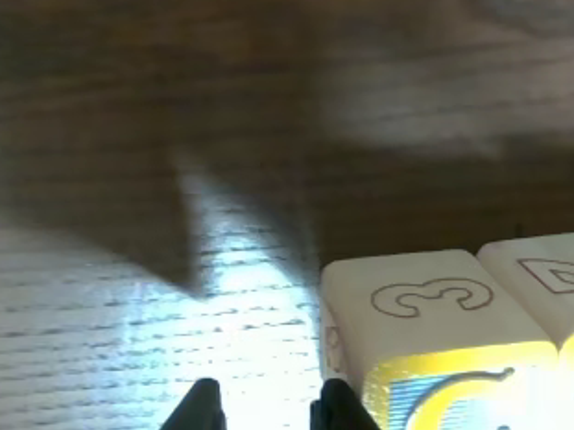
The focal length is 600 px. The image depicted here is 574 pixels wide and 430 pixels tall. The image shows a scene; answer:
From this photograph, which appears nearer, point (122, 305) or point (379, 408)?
point (379, 408)

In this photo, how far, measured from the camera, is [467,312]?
94 mm

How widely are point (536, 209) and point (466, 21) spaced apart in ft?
0.127

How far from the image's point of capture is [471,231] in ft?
0.376

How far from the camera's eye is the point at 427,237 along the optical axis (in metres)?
0.114

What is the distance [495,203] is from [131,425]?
8.4cm

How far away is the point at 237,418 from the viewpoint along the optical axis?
12.4 cm

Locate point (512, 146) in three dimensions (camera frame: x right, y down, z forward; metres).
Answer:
(0.040, -0.012, 0.109)

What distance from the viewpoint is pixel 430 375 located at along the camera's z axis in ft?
0.287

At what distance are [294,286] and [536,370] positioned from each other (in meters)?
0.044

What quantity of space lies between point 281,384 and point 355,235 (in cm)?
3.5

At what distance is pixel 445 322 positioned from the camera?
9.3 cm

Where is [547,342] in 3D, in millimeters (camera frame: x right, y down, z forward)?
(38, 18, 88)

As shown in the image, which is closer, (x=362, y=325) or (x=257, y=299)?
(x=362, y=325)

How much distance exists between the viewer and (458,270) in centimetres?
10.6

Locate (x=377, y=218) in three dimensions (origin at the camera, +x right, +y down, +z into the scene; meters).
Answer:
(0.016, 0.001, 0.111)

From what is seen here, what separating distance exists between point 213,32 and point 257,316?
0.053m

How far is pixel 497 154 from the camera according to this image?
0.109 metres

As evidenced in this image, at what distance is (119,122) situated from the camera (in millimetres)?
98

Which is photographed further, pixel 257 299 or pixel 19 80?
pixel 257 299
